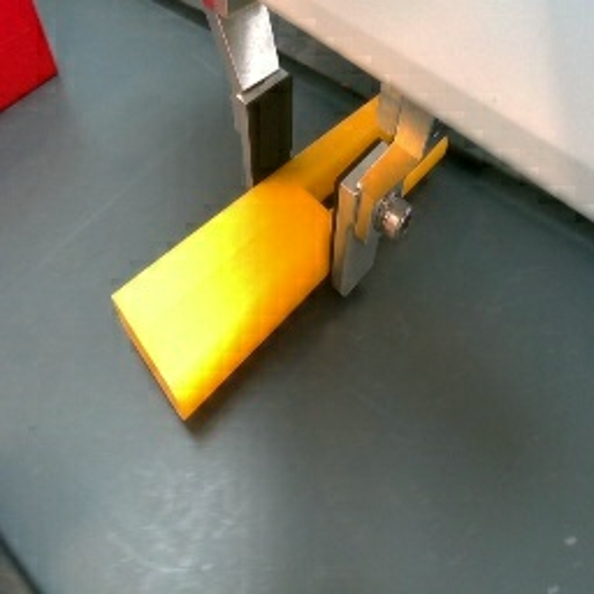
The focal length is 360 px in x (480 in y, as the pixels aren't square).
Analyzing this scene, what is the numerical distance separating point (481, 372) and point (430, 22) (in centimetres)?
10.1

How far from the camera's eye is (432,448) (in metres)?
0.118

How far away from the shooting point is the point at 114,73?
8.45 inches

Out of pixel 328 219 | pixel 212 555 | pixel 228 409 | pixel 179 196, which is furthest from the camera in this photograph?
pixel 179 196

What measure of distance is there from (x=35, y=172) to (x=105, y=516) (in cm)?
13.2

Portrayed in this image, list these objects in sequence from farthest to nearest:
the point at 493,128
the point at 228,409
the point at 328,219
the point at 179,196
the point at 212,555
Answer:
the point at 179,196, the point at 328,219, the point at 228,409, the point at 212,555, the point at 493,128

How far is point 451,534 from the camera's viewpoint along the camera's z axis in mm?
106

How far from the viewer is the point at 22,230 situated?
15.3 centimetres

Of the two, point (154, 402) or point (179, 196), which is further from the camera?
point (179, 196)

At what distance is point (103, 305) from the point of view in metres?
0.138

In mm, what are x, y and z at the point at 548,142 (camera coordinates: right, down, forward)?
(42, -19, 58)

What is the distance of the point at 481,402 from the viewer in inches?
4.98

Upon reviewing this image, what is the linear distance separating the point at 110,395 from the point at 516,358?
147 millimetres

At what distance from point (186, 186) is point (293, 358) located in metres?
0.085

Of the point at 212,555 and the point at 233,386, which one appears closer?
the point at 212,555

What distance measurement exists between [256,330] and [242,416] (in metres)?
0.023

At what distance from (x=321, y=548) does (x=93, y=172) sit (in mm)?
159

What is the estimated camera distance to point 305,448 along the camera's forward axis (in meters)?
0.116

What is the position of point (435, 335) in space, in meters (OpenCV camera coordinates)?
(0.056, 0.011, 0.139)

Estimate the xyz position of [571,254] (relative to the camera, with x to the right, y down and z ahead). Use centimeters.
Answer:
(12.8, -1.5, 16.3)

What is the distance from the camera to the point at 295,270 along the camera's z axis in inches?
5.39

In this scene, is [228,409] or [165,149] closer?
[228,409]

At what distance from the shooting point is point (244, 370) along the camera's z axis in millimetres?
128
